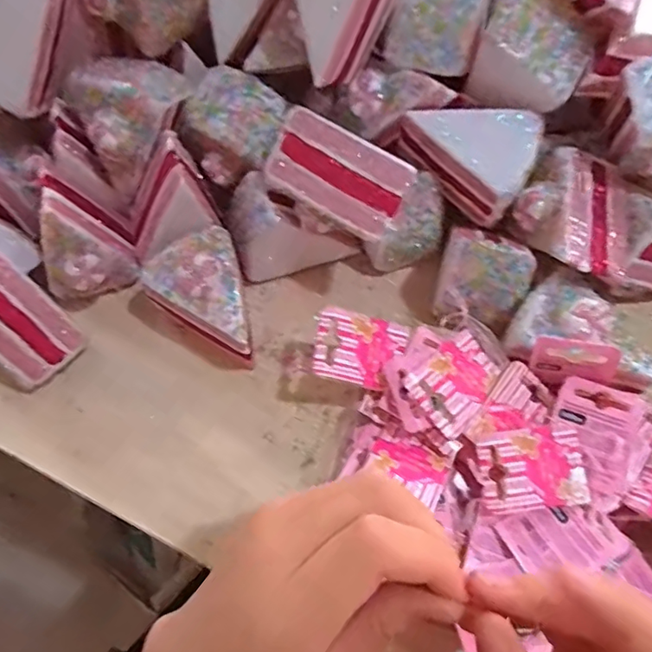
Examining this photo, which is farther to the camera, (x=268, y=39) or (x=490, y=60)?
(x=268, y=39)

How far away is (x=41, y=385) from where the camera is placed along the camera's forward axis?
14.29 inches

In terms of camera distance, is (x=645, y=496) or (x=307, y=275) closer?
(x=645, y=496)

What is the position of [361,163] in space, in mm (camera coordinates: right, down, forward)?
(21, -94, 323)

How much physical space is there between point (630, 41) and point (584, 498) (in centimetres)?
25.9

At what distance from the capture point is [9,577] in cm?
97.3

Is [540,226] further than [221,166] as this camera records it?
No

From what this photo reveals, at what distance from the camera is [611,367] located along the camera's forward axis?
0.297 metres

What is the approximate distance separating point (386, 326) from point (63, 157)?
228mm

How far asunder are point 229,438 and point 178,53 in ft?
0.872

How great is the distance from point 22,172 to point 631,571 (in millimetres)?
453

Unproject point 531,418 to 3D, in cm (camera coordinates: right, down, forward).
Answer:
(12.2, 5.6, 31.5)

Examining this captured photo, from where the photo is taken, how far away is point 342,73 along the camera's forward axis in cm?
35.5

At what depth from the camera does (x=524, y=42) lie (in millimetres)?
321

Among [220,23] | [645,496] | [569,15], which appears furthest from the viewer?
[220,23]

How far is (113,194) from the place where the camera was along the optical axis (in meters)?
0.383

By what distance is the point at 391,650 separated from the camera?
29.1 centimetres

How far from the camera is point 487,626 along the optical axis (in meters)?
0.156

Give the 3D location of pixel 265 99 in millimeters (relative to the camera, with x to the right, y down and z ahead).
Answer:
(-40, -152, 375)

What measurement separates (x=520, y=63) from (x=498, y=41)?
0.018 m

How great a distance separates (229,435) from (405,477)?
0.122m

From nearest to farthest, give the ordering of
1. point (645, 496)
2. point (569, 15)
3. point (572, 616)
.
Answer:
1. point (572, 616)
2. point (645, 496)
3. point (569, 15)

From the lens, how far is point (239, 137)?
0.356m
